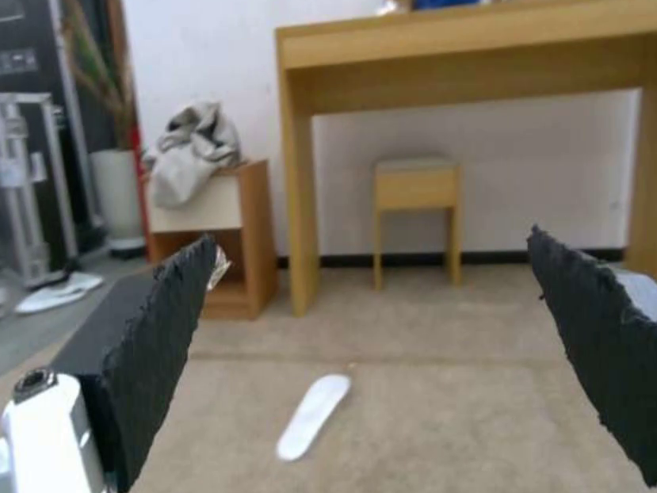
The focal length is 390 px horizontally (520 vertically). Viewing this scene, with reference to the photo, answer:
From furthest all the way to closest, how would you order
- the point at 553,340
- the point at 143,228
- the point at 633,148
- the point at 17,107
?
the point at 143,228, the point at 17,107, the point at 633,148, the point at 553,340

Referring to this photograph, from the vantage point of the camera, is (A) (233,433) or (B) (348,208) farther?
(B) (348,208)

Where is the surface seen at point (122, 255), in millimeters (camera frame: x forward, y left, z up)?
(2331, 1221, -40)

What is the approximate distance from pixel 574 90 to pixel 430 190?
2.129ft

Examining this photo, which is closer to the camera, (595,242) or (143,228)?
(595,242)

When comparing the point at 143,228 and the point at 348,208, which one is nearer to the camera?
the point at 348,208

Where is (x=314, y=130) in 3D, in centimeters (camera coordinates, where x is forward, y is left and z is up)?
(183.2, 6.6, 41.2)

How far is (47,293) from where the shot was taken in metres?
1.862

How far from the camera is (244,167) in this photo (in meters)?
1.438

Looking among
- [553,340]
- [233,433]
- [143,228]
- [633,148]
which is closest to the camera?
[233,433]

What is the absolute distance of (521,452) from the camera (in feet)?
2.631

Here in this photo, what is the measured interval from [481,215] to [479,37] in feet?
2.160

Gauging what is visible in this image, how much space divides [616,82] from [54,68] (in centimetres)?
292.2

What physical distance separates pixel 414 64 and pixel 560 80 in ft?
1.881

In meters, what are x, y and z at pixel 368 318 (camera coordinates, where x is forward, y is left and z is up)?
(1.395, -0.147, -0.195)

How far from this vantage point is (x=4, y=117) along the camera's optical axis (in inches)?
74.83

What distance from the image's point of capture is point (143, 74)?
6.473 feet

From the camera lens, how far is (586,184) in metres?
1.624

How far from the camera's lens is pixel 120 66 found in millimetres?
2572

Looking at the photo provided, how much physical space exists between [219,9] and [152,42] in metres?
0.379

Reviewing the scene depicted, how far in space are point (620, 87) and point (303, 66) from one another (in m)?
1.222

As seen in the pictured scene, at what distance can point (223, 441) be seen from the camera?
3.060ft

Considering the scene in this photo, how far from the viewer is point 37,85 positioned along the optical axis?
241.0 cm
